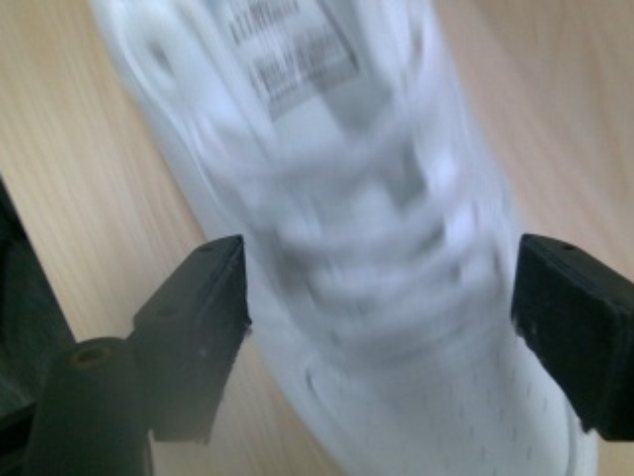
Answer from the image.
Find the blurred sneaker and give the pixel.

(369, 199)

